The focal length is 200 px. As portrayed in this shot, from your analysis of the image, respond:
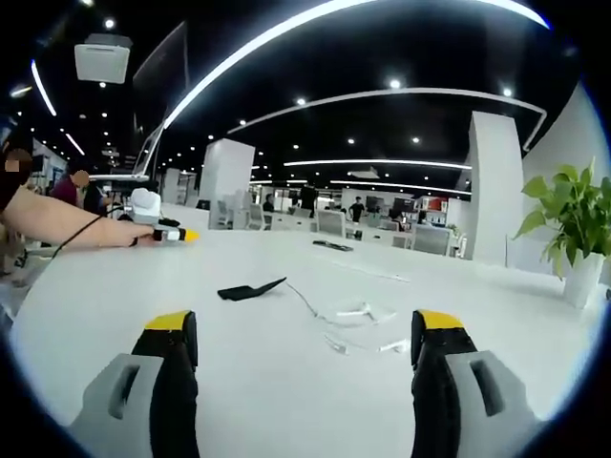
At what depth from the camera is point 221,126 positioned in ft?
13.881

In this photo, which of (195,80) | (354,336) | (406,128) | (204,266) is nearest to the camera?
(354,336)

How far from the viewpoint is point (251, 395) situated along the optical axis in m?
0.089

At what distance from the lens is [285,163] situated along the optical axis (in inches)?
217.56

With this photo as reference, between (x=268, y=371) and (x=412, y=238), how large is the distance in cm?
218.2

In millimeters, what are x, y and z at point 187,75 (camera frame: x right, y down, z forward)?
(-434, -571, 497)

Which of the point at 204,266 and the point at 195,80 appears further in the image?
the point at 195,80

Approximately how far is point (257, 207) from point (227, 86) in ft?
7.715

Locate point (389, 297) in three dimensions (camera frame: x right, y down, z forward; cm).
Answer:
(13.3, 10.7, 28.0)

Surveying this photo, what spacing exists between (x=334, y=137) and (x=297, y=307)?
185.21 inches

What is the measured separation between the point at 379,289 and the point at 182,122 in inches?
218.74

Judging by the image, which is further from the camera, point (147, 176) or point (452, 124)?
point (452, 124)

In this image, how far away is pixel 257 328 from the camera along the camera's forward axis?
0.560ft

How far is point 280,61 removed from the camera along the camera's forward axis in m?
2.087

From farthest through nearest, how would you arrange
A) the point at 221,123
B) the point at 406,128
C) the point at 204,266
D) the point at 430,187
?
1. the point at 430,187
2. the point at 221,123
3. the point at 406,128
4. the point at 204,266

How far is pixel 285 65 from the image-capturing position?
85.27 inches

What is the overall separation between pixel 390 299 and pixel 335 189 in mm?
5504

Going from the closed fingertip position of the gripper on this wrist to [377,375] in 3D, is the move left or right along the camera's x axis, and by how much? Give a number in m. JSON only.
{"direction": "right", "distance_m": 0.044}

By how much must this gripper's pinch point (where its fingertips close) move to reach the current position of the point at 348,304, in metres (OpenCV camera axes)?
(0.048, 0.045, 0.120)

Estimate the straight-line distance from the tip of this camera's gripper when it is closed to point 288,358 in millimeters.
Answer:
52

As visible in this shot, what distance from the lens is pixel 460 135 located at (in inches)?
103.94

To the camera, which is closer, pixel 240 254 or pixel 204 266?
pixel 204 266

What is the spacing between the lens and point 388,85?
2.122 m

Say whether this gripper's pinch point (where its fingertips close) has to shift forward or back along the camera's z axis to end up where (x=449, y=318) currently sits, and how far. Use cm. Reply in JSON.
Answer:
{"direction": "back", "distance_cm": 4.9}

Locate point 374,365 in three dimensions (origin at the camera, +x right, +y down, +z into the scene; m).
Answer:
(0.056, 0.109, 0.126)

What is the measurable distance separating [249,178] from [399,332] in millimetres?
5348

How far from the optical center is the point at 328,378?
0.372 feet
